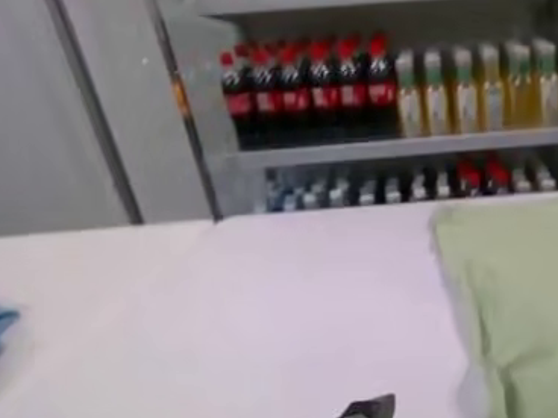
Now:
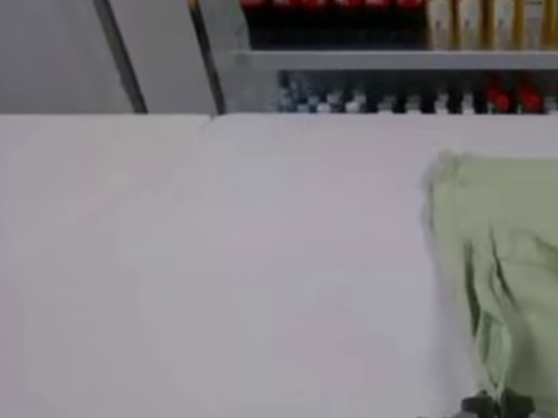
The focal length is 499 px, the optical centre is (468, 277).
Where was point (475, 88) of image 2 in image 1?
[448, 168]
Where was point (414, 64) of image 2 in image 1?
[391, 152]
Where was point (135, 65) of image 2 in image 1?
[129, 171]
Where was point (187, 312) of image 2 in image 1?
[211, 393]
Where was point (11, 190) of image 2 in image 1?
[45, 301]
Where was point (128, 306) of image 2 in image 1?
[160, 393]
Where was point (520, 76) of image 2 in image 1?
[489, 153]
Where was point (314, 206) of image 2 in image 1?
[313, 293]
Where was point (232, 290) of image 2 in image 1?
[248, 371]
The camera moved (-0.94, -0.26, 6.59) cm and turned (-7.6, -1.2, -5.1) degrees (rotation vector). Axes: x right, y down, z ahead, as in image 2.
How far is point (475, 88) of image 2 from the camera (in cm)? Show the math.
In image 1: (448, 168)
Lens distortion: small
Without the rotation = (448, 168) rotated by (7.6, 1.2, 5.1) degrees = (471, 95)
Parallax in y = 95 - 88 = 7 px, too small to triangulate
Depth by eye ~ 142.0 cm
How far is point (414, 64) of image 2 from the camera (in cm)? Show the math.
In image 1: (391, 152)
Lens distortion: small
Without the rotation = (391, 152) rotated by (7.6, 1.2, 5.1) degrees = (413, 73)
Parallax in y = 73 - 64 = 9 px, too small to triangulate
Depth by eye ~ 118.5 cm
